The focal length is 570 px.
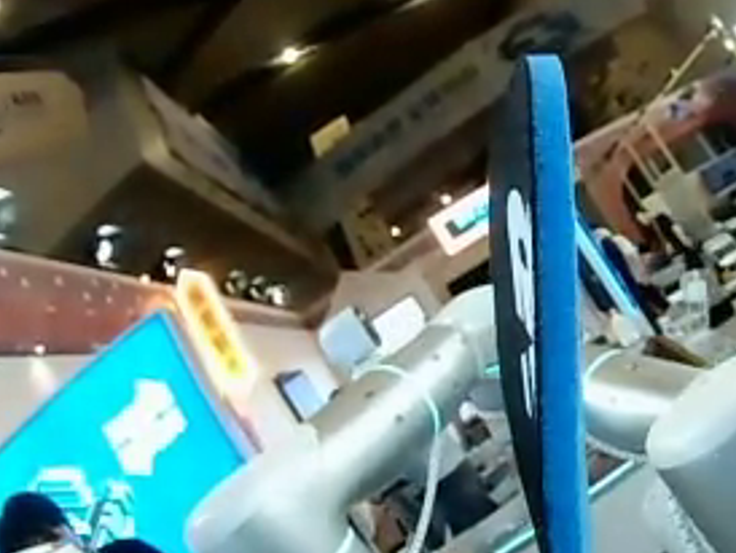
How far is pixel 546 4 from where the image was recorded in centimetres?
619.8

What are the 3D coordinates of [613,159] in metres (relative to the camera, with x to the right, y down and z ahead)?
(2.827, -1.467, 6.212)

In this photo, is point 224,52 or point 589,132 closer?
point 224,52

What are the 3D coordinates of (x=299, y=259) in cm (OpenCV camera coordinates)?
(-88.8, -23.3, 724.1)

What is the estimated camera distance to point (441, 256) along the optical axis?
22.987 ft

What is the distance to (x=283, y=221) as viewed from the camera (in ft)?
23.885

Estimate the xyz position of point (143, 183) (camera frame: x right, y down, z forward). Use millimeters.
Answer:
(-2084, -859, 4813)

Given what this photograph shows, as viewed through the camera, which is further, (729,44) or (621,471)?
(729,44)

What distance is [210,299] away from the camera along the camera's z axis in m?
5.694

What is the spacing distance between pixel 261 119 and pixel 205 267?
189.2 centimetres

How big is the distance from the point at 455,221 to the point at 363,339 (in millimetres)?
4922

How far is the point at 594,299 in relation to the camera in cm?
284.7

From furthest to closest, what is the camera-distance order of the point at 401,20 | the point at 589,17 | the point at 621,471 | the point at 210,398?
the point at 401,20 > the point at 589,17 > the point at 210,398 > the point at 621,471

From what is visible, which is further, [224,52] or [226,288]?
[226,288]

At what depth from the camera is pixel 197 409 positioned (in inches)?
57.74

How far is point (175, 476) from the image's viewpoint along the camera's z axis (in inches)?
56.17

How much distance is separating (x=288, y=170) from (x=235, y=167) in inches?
45.48

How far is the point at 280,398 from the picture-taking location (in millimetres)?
5986

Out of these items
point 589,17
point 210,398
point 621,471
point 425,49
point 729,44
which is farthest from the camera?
point 425,49

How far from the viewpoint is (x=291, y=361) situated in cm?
666.3

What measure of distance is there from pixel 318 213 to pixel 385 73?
1.987 meters

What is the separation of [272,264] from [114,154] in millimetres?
2885

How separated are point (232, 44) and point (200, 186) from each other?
155.9cm
